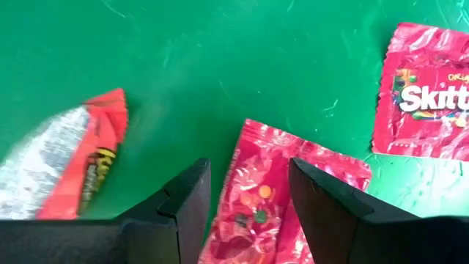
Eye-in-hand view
The straight-line distance between the gripper tips and the red packet seen at (421,123) is 10.5 cm.
